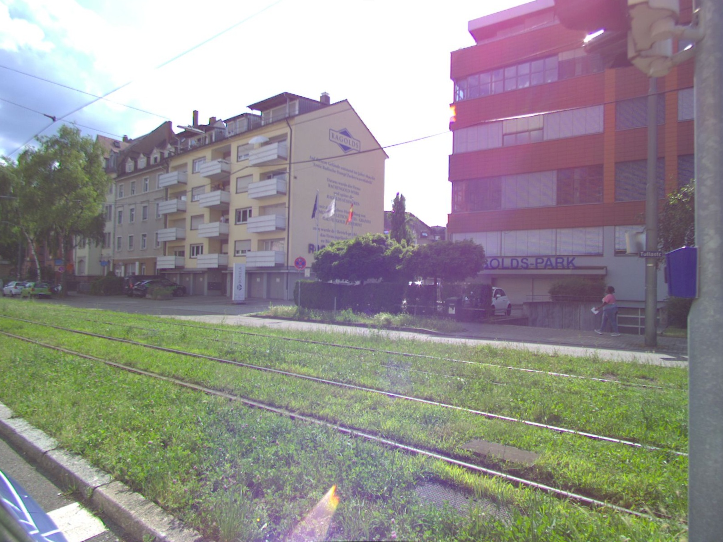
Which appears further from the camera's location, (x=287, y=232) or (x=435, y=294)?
(x=287, y=232)

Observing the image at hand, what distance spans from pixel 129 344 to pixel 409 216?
147ft

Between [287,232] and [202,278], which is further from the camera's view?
[202,278]

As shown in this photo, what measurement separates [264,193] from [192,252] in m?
14.0

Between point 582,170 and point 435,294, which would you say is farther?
point 582,170

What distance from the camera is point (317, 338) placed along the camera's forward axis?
11903mm

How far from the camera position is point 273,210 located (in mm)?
38696

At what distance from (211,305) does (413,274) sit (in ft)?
60.2

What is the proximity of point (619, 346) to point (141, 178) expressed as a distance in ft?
176

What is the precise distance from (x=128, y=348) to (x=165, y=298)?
3007cm

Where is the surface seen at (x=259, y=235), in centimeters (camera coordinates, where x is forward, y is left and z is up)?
(3880, 872, 298)

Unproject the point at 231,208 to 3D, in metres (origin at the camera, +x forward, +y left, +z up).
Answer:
(41.63, 11.91, 5.53)

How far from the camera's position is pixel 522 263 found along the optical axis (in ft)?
110

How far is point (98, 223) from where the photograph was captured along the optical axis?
139 feet

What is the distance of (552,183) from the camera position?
107 ft

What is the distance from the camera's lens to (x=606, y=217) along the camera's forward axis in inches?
1202

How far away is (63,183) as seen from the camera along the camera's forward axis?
3986cm

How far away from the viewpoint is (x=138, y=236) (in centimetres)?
5326

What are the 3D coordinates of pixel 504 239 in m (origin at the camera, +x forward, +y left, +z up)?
(34.48, -11.00, 2.36)

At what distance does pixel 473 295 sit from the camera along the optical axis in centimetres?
1959

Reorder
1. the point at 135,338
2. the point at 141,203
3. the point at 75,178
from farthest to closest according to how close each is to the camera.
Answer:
the point at 141,203 > the point at 75,178 > the point at 135,338

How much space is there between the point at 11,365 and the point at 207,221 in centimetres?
3886

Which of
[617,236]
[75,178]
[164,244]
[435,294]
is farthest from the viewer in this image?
[164,244]
